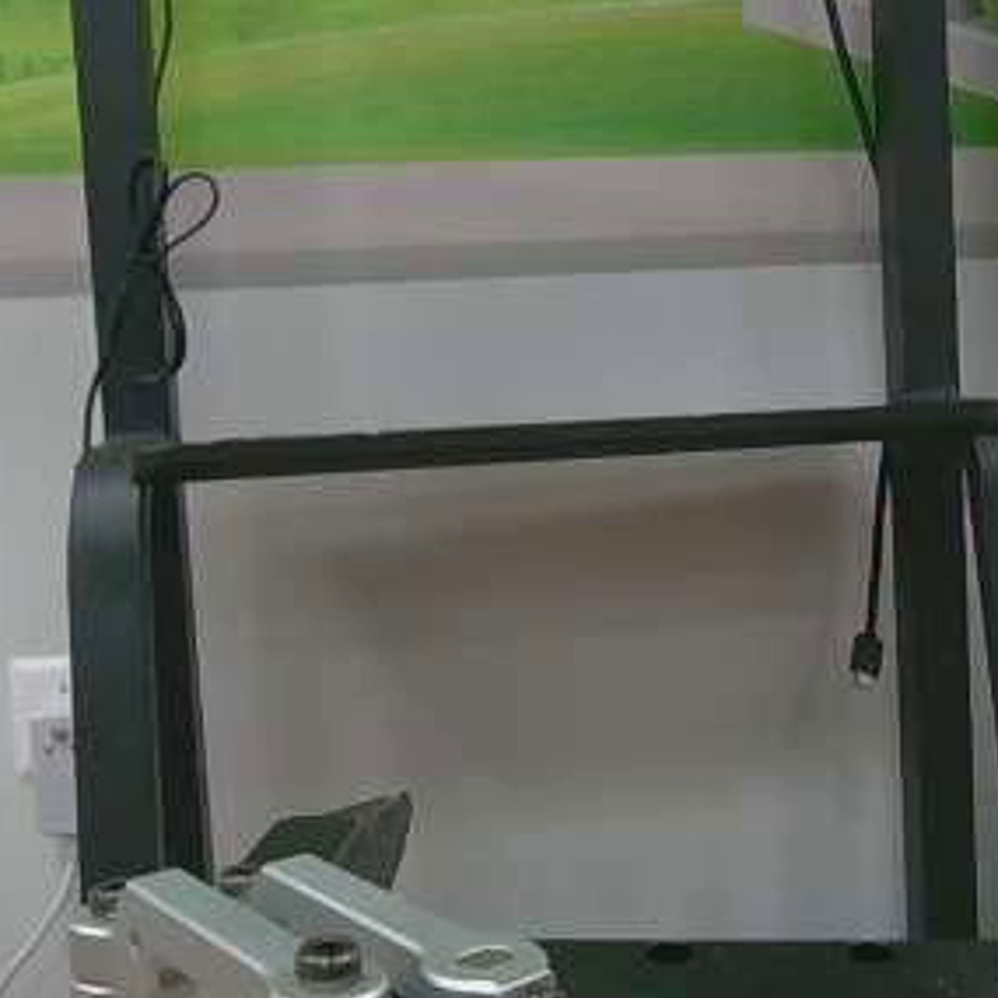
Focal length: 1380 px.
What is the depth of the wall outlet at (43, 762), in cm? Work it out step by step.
Real span ≈ 12.2 cm
Edge pixels: (38, 661), (48, 832)
Span in the image = √((48 − 38)² + (832 − 661)²) = 171 px
Distance = focal length × real span / span in the image = 1380 × 12.2 / 171 = 98.5 cm
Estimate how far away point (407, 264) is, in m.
0.997
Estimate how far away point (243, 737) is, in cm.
100.4
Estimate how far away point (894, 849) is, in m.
1.093
